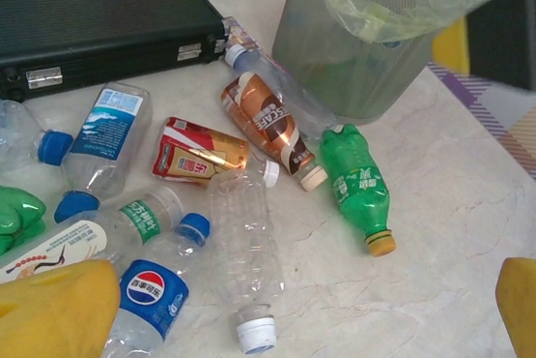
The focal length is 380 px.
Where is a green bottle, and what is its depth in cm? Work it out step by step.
Location: (355, 187)
Endpoints: (338, 131), (383, 254)
Apparent size = sqrt((383 - 338)^2 + (254 - 131)^2) = 131 px
True size: about 15.6 cm
Distance from the camera = focal length * true size / apparent size = 380 * 15.6 / 131 = 45.3 cm
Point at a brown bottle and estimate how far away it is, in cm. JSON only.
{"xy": [269, 118], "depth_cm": 45.0}
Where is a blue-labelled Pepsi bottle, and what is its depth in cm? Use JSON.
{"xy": [155, 291], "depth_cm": 28.5}
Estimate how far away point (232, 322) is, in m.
0.343
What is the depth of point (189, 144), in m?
0.377
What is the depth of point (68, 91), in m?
0.432
